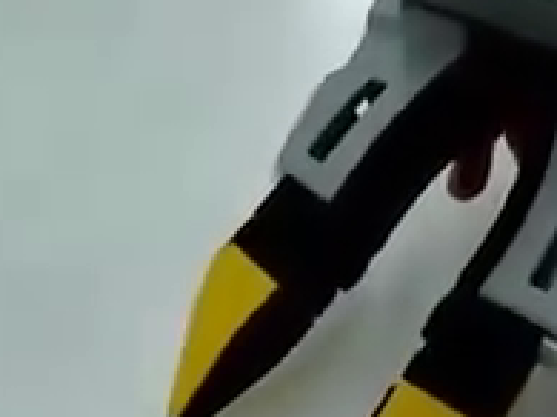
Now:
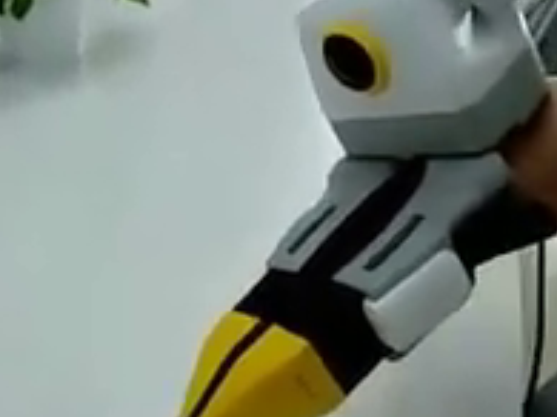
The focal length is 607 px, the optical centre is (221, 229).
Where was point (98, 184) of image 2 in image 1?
[81, 18]
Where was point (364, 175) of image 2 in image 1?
moved
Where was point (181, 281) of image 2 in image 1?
[202, 130]
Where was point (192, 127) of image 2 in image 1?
out of view
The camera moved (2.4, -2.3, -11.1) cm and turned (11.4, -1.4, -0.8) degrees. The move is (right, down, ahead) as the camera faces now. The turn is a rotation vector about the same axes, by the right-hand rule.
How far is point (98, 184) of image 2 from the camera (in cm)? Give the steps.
Same point in image 1: (81, 18)
Lens distortion: too large to triangulate
Depth by eye ≈ 49.4 cm
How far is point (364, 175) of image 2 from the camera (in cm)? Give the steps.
Same point in image 1: it moved, so can't triangulate
Depth by eye ≈ 23.1 cm
